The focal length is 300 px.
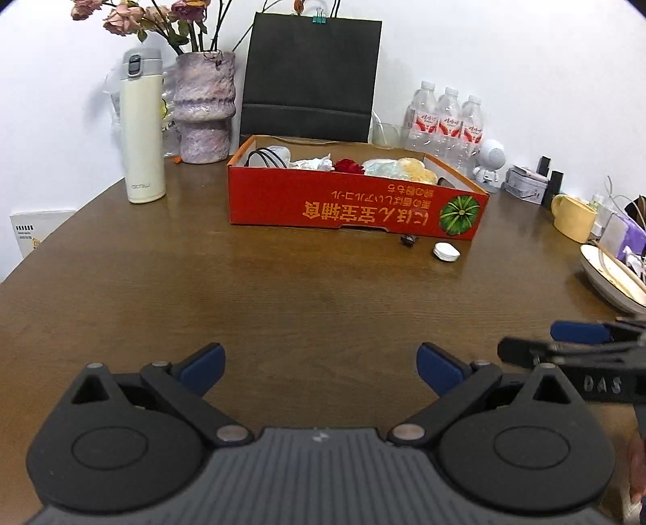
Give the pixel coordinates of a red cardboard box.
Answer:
[351,210]

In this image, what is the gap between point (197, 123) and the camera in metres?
0.513

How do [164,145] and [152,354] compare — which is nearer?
[152,354]

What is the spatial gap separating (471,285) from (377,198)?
14.3 cm

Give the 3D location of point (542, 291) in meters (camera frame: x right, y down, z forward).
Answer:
(0.270, 0.025, 0.297)

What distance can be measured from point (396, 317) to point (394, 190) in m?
0.160

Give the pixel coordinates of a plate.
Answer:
(610, 279)

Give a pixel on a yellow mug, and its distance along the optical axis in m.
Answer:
(573, 218), 0.468 m

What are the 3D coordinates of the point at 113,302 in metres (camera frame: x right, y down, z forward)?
(-0.180, 0.027, 0.213)

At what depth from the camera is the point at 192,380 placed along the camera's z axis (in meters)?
0.102

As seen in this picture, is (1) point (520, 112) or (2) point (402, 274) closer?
(2) point (402, 274)

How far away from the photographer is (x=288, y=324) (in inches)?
8.74

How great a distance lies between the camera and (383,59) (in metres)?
0.547

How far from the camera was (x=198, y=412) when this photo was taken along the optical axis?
0.214ft

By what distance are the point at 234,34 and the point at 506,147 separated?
737 millimetres

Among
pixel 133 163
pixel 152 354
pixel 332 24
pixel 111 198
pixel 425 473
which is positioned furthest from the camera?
pixel 332 24

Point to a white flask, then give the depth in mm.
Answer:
(143, 129), 326 mm

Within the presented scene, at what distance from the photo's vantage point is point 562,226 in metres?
0.499

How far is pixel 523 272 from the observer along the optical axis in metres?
0.328

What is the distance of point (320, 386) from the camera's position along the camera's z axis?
17.9 cm

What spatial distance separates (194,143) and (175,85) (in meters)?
0.154

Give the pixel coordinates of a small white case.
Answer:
(446, 252)

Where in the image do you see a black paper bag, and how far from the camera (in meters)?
(309,77), 0.487 meters
